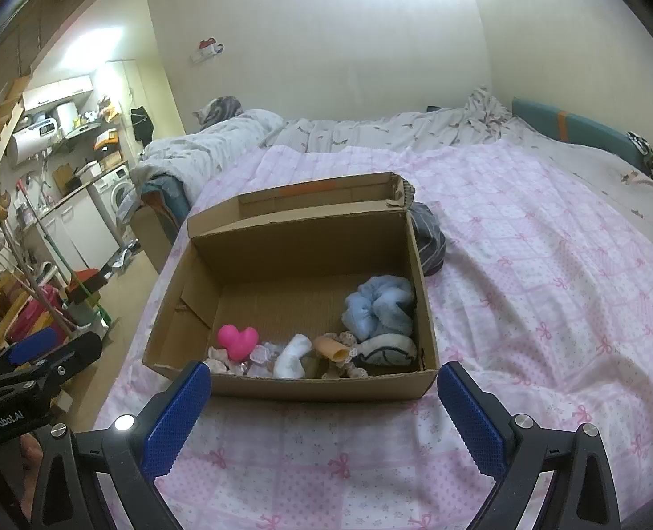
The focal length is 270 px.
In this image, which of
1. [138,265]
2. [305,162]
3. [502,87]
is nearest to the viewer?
[305,162]

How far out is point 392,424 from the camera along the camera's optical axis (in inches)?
8.56

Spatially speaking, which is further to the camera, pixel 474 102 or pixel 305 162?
pixel 474 102

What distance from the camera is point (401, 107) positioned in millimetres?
1466

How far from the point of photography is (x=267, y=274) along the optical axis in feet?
1.276

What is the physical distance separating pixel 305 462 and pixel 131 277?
84.34 inches

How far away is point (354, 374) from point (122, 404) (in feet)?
1.107

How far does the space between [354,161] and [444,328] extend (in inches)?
25.05

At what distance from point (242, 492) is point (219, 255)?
0.974 feet

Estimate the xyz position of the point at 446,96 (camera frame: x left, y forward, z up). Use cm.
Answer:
(-74.9, 137.1, 108.3)

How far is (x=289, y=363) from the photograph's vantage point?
267mm

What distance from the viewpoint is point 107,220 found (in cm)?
211.6

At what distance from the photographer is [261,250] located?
35.1cm

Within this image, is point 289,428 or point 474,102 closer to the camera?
point 289,428

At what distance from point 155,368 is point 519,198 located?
70.3 cm

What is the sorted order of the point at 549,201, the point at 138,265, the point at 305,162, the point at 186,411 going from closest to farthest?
the point at 186,411 → the point at 549,201 → the point at 305,162 → the point at 138,265

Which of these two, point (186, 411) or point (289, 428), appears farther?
point (289, 428)

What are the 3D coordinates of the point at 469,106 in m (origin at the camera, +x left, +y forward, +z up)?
(-0.811, 1.224, 0.932)

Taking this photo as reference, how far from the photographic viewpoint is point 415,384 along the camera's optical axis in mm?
199

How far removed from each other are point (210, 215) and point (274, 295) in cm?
16.6

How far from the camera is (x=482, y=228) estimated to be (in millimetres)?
424

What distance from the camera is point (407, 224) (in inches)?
11.30

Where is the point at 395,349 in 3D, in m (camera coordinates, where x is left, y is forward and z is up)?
(-0.067, 0.247, -0.080)
